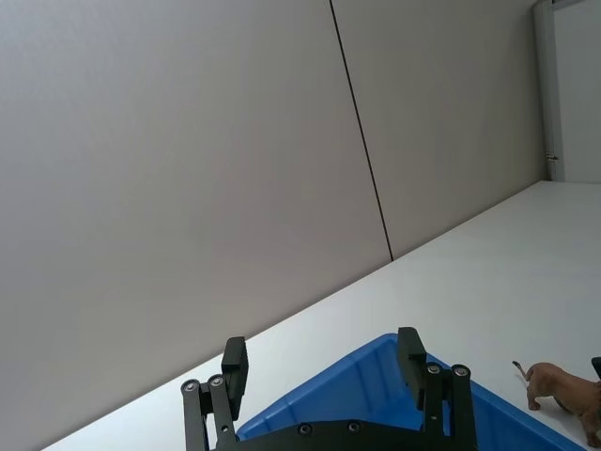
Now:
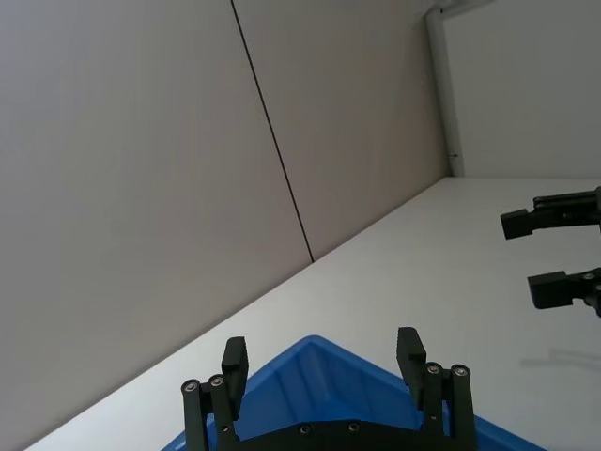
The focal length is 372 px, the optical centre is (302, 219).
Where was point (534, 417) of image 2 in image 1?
out of view
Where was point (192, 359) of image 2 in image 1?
[274, 340]
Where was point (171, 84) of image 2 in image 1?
[271, 85]
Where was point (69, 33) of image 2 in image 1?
[189, 43]
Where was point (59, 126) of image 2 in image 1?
[177, 125]
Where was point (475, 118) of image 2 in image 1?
[584, 118]
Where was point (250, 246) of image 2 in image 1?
[333, 240]
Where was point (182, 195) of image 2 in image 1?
[274, 189]
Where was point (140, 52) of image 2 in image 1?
[246, 57]
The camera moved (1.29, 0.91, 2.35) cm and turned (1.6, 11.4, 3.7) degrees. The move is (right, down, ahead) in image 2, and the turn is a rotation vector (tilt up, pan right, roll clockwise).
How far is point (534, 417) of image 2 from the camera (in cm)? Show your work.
Match in image 1: out of view, so can't triangulate
Depth ≈ 28.1 cm
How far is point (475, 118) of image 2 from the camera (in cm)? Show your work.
Match in image 1: (584, 118)
Lens distortion: small
Corrected for the turn = (584, 118) rotated by (-1.6, -11.4, -3.7) degrees = (474, 126)
Disparity in y = 126 - 118 = 8 px, too small to triangulate
Depth ≈ 76.6 cm
